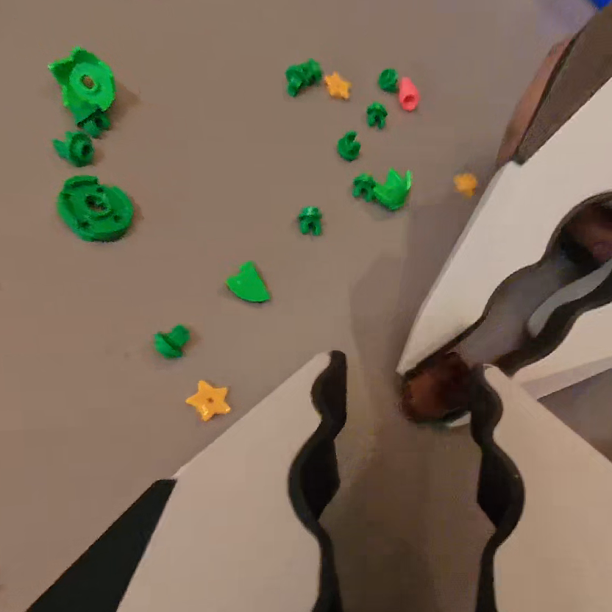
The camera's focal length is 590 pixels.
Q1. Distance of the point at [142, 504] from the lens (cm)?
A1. Depth: 9.2 centimeters.

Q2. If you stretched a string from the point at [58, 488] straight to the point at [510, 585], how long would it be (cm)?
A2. About 9.8 centimeters, straight-line.

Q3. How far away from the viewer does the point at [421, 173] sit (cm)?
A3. It's 23.5 centimeters away.

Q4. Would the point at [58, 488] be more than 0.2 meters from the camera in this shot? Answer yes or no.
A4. No.

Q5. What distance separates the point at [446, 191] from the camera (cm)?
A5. About 23.7 centimeters from the camera.

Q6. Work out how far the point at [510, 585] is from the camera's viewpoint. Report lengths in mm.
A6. I'd estimate 67 millimeters.

